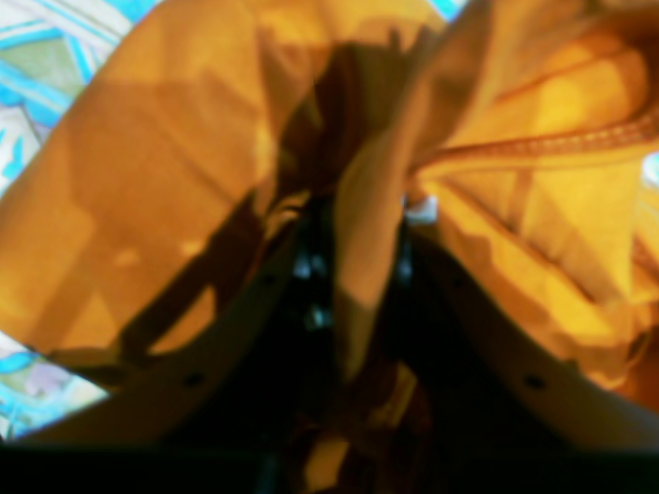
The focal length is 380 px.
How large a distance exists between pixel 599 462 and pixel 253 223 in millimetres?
94

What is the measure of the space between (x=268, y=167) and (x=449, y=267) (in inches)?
2.22

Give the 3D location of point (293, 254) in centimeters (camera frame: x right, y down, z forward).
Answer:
(-0.8, 0.2, 9.2)

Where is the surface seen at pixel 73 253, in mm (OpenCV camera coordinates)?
(-67, 2, 105)

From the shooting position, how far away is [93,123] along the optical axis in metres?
0.100

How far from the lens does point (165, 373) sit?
0.204ft

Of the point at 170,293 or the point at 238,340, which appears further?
the point at 170,293

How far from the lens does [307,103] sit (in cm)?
10.6

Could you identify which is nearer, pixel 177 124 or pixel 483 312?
pixel 483 312

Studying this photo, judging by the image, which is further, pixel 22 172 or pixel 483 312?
pixel 22 172

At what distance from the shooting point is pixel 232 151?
10.6cm

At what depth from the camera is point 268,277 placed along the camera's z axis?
3.42 inches

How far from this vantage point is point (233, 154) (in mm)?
106

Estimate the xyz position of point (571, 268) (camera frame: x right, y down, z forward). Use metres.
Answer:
(0.083, 0.007, 0.125)

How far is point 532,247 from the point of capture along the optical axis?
12.2 centimetres

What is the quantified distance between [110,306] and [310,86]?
8.2cm

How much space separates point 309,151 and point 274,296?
47mm

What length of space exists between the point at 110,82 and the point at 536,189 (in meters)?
0.123

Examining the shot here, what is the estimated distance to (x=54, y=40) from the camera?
10.2cm

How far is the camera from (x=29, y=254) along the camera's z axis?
0.337 ft

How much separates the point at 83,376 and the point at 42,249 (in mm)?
40
